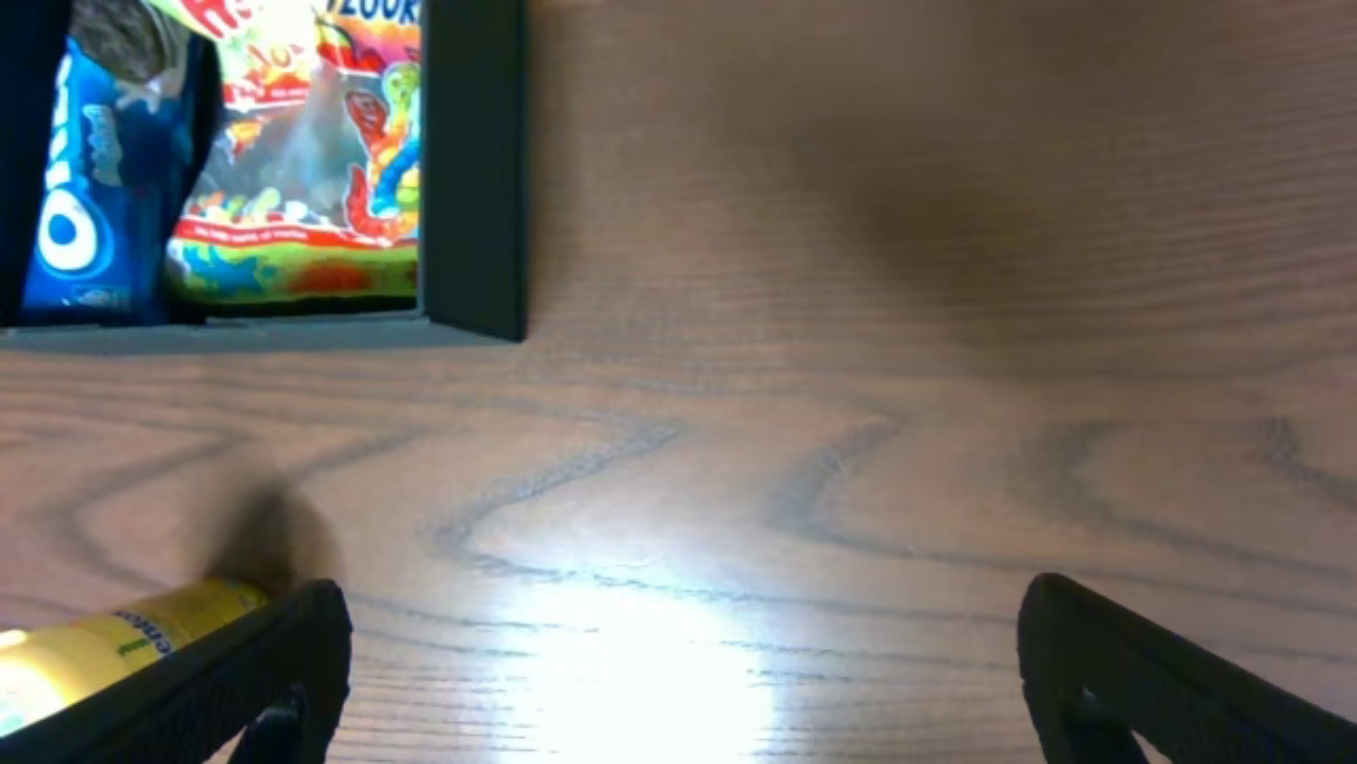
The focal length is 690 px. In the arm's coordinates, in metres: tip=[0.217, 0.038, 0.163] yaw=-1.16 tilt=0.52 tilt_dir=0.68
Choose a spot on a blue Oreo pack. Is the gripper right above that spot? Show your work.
Blue Oreo pack: at (119, 155)
Where the gripper would land: (743, 503)
Error right in the image ≈ -0.237 m
Error up in the image ≈ 0.134 m
Image right, in the arm's axes = (cos(yaw), sin(yaw)) = (cos(-1.16), sin(-1.16)) = (0.399, -0.917)
Image up, in the arm's axes = (-sin(yaw), cos(yaw)) = (0.917, 0.399)
Move = error right * image right + error up * image up = -0.237 * (0.399, -0.917) + 0.134 * (0.917, 0.399) = (0.028, 0.271) m
Target = tip + move = (0.217, 0.038) + (0.028, 0.271) = (0.245, 0.309) m
Distance to move = sqrt(0.028^2 + 0.271^2) = 0.272 m
Lined up (within 0.02 m)? 0.272 >= 0.02, so no
